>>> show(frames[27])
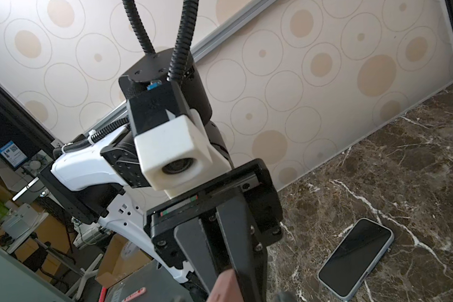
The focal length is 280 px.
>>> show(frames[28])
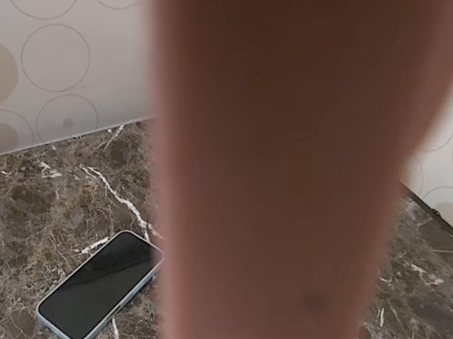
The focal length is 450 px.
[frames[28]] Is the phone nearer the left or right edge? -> left
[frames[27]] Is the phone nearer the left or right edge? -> right
